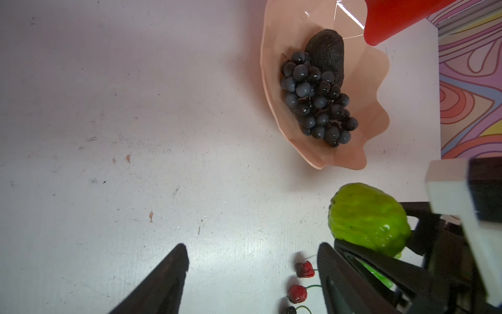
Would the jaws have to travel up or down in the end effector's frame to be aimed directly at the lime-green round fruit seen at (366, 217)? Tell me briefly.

Shift down.

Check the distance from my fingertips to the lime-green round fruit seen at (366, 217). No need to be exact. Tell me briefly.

approx 14 cm

